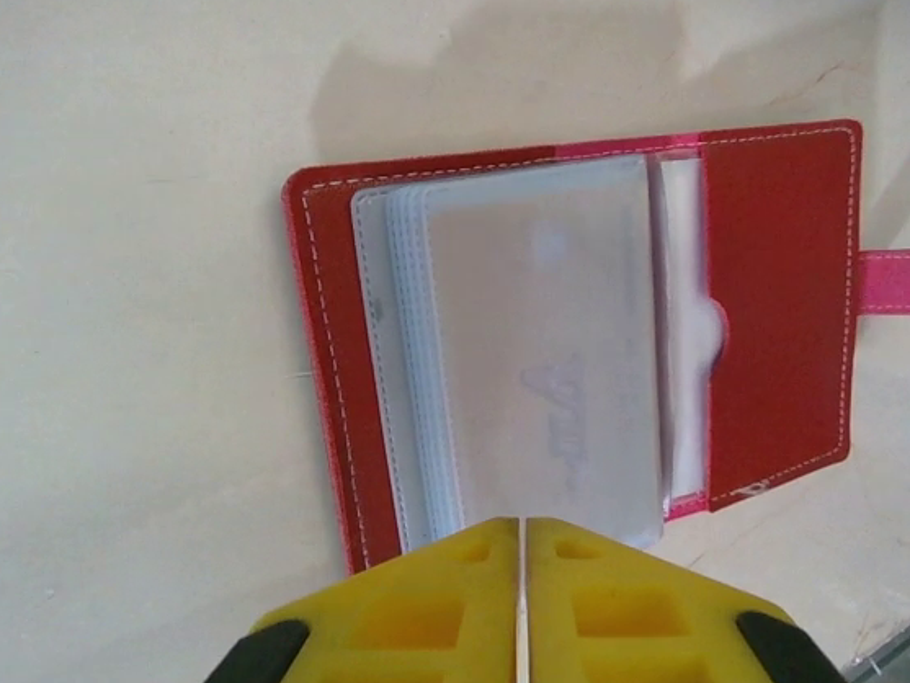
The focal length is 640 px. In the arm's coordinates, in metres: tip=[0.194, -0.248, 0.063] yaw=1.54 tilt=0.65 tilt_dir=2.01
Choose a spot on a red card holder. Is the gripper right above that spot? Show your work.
Red card holder: pixel (793, 280)
Going straight down, the gripper lands at: (416, 467)
Error right in the image: about 0.113 m
Error up in the image: about 0.027 m
Image right, in the arm's axes = (cos(yaw), sin(yaw)) = (cos(1.54), sin(1.54)) = (0.031, 1.000)
Image up, in the arm's axes = (-sin(yaw), cos(yaw)) = (-1.000, 0.031)
Move = error right * image right + error up * image up = 0.113 * (0.031, 1.000) + 0.027 * (-1.000, 0.031) = (-0.023, 0.114) m
Goal = tip + move = (0.194, -0.248) + (-0.023, 0.114) = (0.171, -0.134) m
Length of the move = sqrt((-0.023)^2 + 0.114^2) = 0.116 m
Lined up (within 0.02 m)? 0.116 >= 0.02, so no
